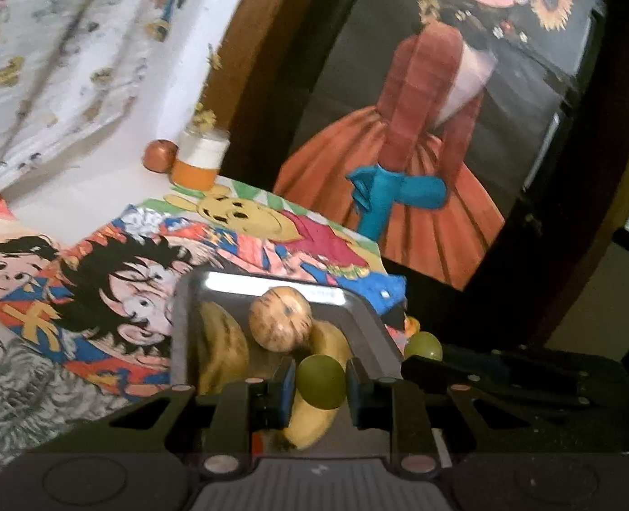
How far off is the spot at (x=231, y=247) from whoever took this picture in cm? 38.3
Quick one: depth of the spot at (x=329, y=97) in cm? 74.3
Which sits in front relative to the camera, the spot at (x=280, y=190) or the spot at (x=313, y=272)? spot at (x=313, y=272)
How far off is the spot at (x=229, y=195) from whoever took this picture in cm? 56.7
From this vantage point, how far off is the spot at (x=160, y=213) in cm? 38.7
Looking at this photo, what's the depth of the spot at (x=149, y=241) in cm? 34.9
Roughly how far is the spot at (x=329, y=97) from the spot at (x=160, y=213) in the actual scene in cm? 53.2
